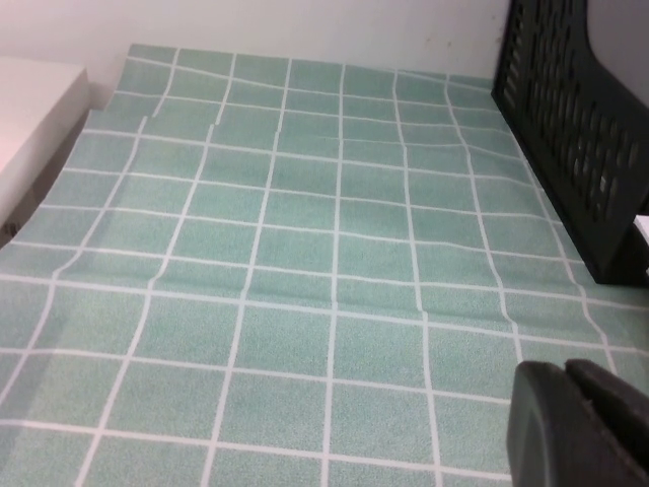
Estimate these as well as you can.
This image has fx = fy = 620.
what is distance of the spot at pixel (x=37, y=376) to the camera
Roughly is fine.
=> About 29 cm
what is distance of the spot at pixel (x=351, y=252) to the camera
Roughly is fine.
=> About 39 cm
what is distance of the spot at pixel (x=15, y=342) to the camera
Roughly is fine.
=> About 30 cm
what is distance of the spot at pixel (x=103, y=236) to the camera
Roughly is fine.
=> About 37 cm
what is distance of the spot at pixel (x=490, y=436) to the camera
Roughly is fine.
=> About 29 cm
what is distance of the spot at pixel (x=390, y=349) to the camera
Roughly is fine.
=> About 32 cm
